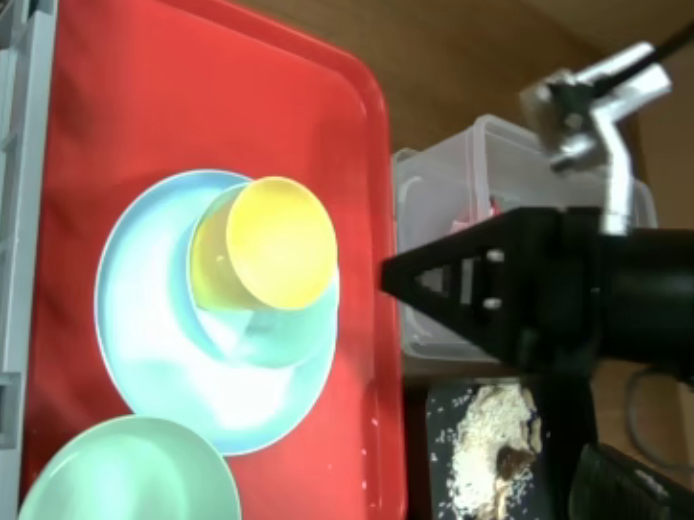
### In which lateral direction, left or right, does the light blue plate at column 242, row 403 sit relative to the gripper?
Left.

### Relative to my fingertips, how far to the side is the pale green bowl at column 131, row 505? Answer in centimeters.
8.2 cm to the left.

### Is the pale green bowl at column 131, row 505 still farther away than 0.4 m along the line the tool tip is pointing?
No.

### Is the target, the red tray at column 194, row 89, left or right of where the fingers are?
Left.

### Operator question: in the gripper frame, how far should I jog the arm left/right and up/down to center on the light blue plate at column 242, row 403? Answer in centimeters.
2.2 cm to the left, 20.1 cm down.

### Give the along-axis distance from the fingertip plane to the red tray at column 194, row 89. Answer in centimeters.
37.7 cm.

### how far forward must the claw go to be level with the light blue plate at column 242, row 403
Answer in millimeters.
260 mm.

